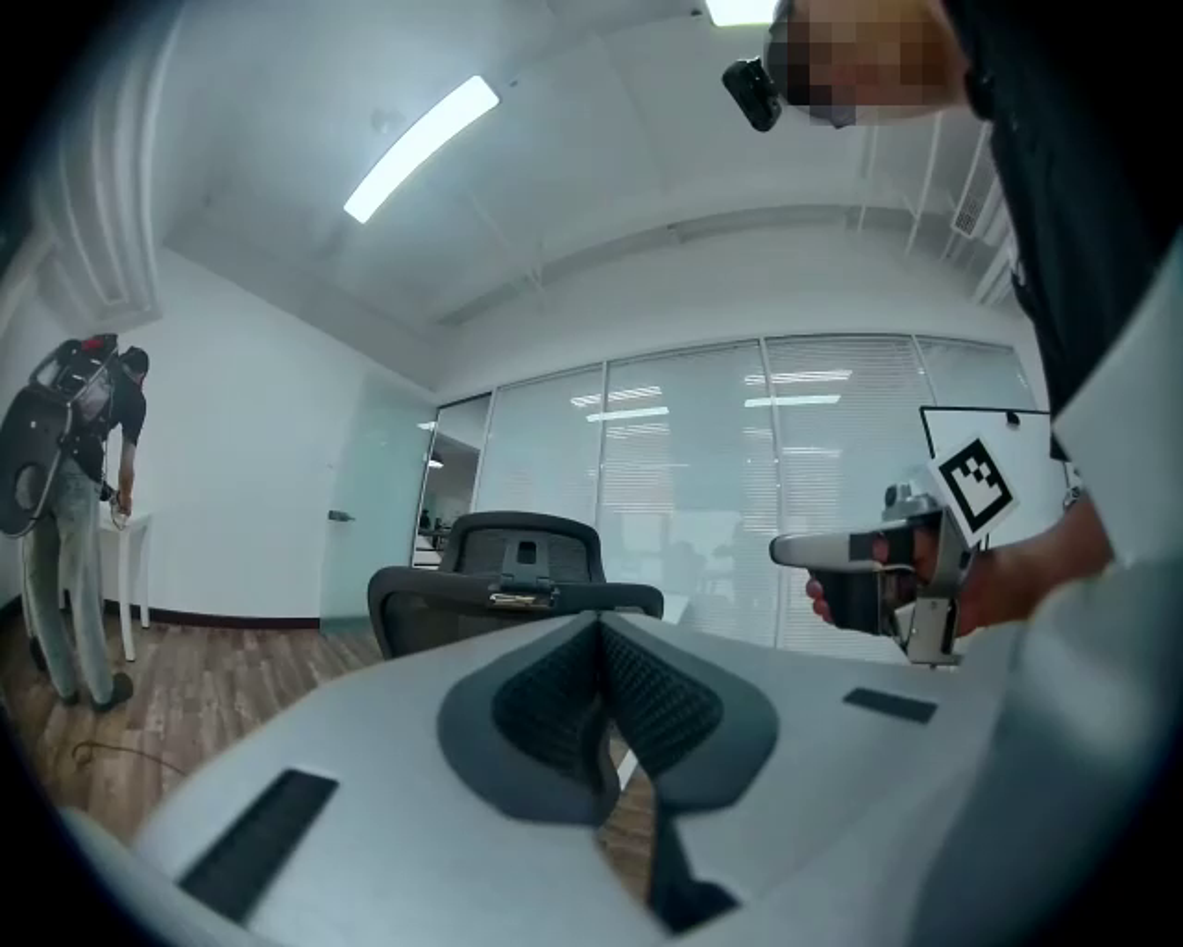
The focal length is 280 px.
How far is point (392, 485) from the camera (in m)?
2.354
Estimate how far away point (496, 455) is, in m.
2.248
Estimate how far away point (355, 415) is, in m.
2.008
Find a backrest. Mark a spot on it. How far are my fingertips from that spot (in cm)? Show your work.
Where the fingertips would meet: at (611, 601), depth ≈ 11.0 cm
Backrest: at (564, 548), depth ≈ 51.9 cm
Forward = object depth - fingertip depth = 51.9 - 11.0 = 40.9 cm
Right of the fingertips ≈ -6.1 cm
Down from the fingertips ≈ 9.0 cm
Total distance = √(forward² + right² + down²) = √(40.9² + (-6.1)² + 9.0²) = 42.3 cm
